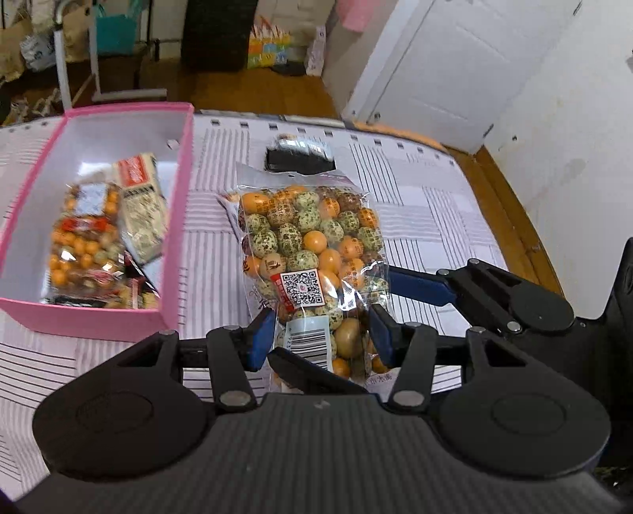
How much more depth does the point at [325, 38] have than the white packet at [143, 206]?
~110.3 cm.
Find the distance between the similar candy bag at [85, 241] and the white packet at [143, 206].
~8.9 cm.
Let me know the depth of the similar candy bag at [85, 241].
~23.2 cm.
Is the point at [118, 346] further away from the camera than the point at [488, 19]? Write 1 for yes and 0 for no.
0
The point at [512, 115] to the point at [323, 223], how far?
~186.8 cm.
